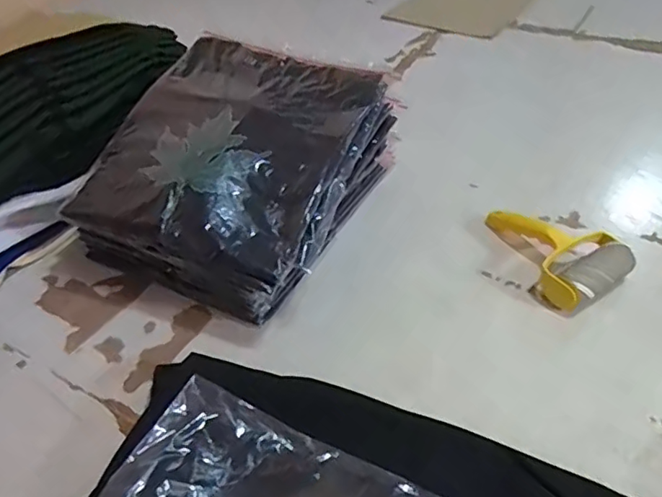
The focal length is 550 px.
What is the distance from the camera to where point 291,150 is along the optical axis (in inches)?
25.07

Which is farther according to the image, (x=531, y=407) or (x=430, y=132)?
(x=430, y=132)

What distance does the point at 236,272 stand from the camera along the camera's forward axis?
56.8 centimetres

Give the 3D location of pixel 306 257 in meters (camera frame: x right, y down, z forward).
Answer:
(-0.026, 0.010, 0.598)

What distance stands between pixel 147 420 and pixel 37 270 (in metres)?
0.328

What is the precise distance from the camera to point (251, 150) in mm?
642

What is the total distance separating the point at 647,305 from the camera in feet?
2.022

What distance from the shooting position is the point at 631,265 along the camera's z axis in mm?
652

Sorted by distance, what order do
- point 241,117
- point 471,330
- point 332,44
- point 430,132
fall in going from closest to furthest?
point 471,330
point 241,117
point 430,132
point 332,44

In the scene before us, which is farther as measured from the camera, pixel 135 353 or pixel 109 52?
pixel 109 52

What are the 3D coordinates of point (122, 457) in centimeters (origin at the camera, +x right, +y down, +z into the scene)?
(-17.9, 17.9, 46.6)

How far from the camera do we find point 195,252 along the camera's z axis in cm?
58.4

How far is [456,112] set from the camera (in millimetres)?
1112

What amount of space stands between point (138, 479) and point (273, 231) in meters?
0.269

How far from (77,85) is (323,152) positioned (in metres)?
0.366

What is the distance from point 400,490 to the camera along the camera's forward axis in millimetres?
447

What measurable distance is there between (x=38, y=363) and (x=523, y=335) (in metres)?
0.532

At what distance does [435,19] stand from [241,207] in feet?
3.279

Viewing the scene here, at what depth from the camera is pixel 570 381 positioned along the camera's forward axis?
21.76 inches

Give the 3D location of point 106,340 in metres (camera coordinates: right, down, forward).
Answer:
(-0.256, 0.105, 0.620)

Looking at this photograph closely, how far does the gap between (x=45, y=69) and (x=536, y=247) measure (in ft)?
2.253

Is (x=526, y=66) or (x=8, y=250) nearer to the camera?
(x=8, y=250)

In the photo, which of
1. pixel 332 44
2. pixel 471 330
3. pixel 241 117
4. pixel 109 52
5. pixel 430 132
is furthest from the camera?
pixel 332 44
